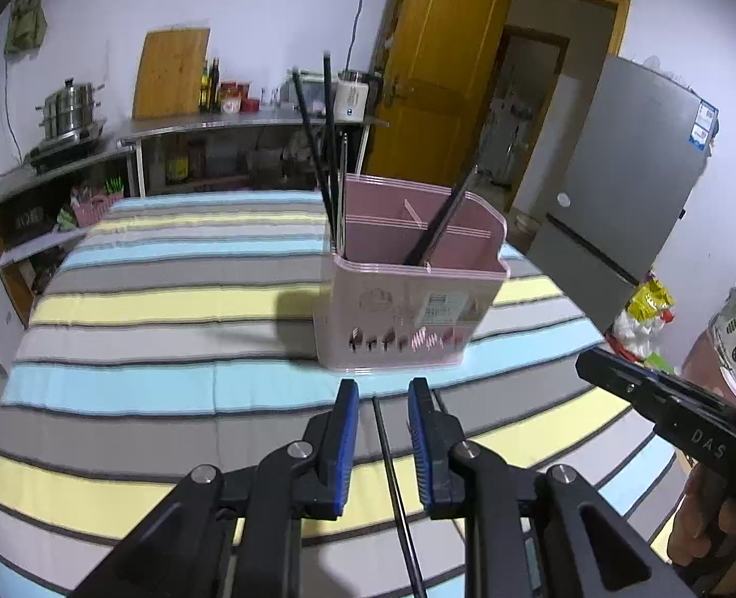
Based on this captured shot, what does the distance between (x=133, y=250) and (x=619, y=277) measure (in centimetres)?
136.3

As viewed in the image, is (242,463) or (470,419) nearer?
(242,463)

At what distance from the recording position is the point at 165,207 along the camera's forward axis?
0.458m

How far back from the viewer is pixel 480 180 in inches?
133.71

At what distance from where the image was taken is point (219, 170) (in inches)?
52.67

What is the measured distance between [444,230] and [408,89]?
5.086ft

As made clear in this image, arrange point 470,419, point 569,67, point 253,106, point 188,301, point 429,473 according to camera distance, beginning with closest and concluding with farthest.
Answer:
point 429,473 → point 470,419 → point 188,301 → point 253,106 → point 569,67

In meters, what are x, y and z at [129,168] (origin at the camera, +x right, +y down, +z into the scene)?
(-0.838, -0.459, 0.817)

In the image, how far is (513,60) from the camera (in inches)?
103.21

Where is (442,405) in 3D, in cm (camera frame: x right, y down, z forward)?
(6.4, 9.3, 26.3)

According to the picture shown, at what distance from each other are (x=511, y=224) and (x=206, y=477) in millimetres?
3021

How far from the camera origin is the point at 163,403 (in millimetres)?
206

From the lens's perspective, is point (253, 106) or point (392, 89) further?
point (392, 89)

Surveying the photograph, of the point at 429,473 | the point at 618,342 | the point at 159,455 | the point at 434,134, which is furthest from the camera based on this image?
the point at 434,134

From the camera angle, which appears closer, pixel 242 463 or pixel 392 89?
pixel 242 463

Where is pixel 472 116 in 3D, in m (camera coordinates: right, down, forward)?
(0.679, -1.212, 1.786)

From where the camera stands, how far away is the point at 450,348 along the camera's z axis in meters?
0.291

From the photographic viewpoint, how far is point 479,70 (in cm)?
153.9

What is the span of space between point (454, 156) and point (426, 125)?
396 mm

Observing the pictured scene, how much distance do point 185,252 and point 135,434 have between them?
0.239 meters

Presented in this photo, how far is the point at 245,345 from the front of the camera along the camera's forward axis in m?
0.270

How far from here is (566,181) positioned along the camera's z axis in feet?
3.296

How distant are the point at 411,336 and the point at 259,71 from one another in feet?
5.259
